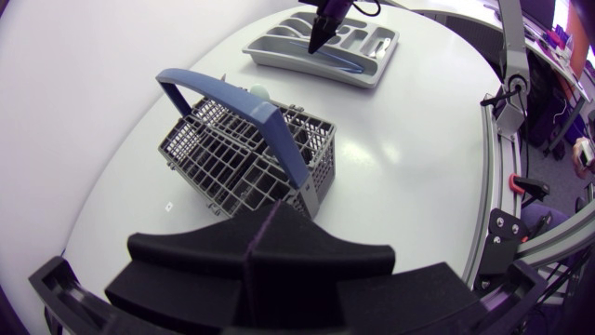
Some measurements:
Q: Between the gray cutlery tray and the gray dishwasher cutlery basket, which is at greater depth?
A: The gray cutlery tray
